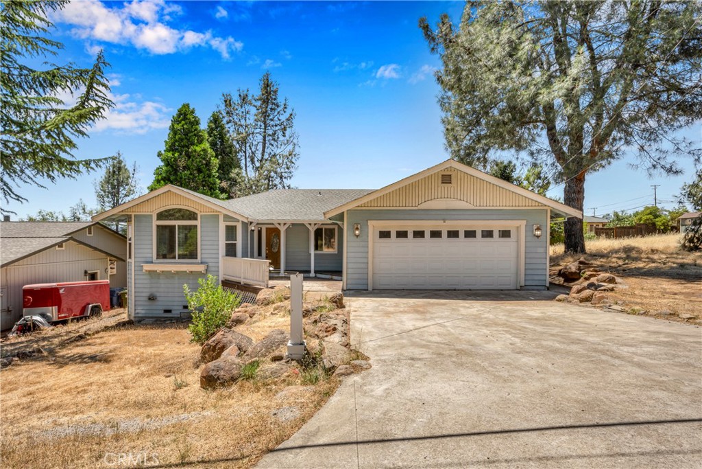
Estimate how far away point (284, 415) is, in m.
3.408
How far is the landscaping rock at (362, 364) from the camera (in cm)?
454.3
